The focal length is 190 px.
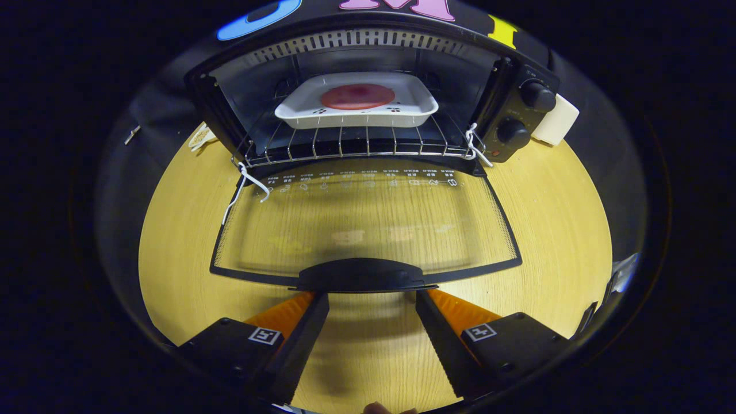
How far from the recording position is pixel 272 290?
156 millimetres

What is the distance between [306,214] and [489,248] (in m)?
0.20

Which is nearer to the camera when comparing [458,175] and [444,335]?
[444,335]

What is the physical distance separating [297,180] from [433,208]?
0.16 metres

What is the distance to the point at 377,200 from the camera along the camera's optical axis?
0.640 ft

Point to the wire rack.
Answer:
(351, 146)

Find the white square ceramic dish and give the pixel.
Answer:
[356,102]

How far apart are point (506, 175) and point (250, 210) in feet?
1.12

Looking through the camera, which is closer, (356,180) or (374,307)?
(374,307)

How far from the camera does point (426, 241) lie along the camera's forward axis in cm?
17.6

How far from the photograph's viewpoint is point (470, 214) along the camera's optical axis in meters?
0.19

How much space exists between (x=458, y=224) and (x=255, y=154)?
0.24 meters

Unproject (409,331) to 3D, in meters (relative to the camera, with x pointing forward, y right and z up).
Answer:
(0.136, 0.032, -0.120)

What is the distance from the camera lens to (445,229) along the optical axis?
0.596 feet

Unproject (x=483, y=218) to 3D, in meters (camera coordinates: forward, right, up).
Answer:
(0.187, 0.124, -0.005)

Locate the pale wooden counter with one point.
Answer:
(552,230)

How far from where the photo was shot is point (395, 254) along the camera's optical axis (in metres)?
0.17

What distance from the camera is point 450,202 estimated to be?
196 millimetres

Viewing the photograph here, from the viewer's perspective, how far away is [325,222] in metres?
0.18

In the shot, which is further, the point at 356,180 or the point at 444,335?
the point at 356,180

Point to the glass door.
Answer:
[368, 224]
